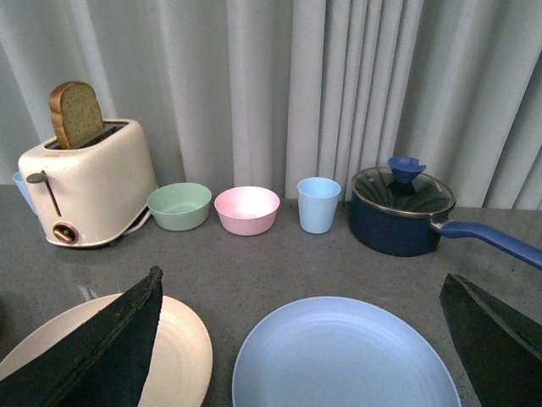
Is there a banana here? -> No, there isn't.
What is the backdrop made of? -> It seems to be made of fabric, like a curtain.
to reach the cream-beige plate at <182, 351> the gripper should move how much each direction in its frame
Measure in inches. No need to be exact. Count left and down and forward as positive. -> 4, 10, 7
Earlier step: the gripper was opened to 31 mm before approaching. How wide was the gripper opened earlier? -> 31 mm
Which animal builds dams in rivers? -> The beaver
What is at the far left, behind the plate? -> It is a cream toaster with bread in it.
